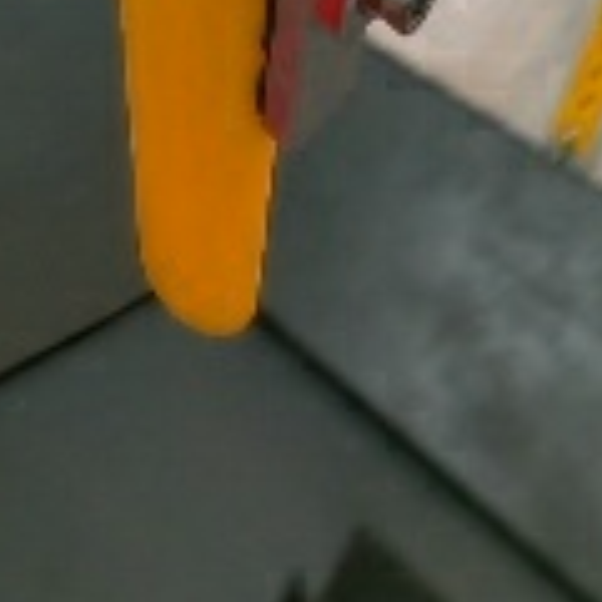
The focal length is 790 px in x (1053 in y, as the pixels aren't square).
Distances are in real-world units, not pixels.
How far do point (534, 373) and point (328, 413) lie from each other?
0.473 ft

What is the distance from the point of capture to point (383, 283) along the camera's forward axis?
2.037 feet

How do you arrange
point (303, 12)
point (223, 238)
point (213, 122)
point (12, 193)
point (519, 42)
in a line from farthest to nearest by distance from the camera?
point (519, 42) > point (12, 193) > point (223, 238) > point (213, 122) > point (303, 12)

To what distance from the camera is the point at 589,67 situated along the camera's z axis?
0.67m

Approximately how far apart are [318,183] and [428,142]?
0.09m

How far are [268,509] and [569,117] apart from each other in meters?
0.37

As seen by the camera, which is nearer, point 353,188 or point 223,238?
point 223,238

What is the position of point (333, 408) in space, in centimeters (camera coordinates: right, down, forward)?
(2.1, 5.6, 58.4)

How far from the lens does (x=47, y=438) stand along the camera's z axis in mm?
464

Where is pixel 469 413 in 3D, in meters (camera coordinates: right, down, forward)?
(0.115, 0.057, 0.588)

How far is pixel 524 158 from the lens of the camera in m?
0.63

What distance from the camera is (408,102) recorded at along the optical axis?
659 millimetres

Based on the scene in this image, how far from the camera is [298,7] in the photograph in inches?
4.42

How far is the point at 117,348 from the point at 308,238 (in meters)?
0.18

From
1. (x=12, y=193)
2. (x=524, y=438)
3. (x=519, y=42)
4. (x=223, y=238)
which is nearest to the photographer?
(x=223, y=238)

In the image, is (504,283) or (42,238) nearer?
(42,238)

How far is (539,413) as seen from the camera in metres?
0.58

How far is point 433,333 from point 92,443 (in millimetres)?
262

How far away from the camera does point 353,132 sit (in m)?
0.66

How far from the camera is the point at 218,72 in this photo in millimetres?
127

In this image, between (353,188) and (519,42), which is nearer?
(353,188)

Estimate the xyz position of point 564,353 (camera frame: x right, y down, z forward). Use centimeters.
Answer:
(18.1, 2.5, 59.1)
